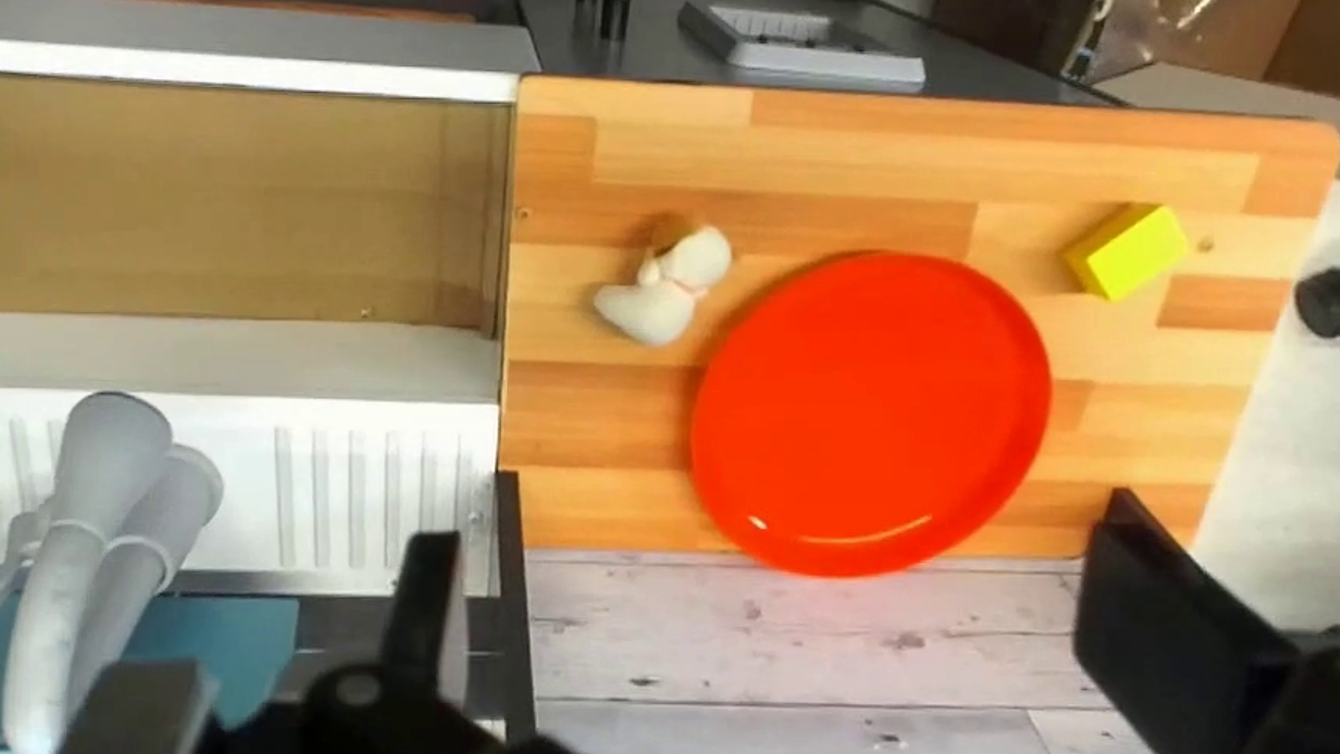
1. If the yellow block seen at column 1128, row 252 were used as a stand-in for the size of the orange plate seen at column 870, row 411, would that overestimate or underestimate the size of the orange plate seen at column 870, row 411?
Underestimate
2. If a sorter got both items wrong, which would it have put in the 'large' bin: the orange plate seen at column 870, row 411 or the yellow block seen at column 1128, row 252?
The yellow block
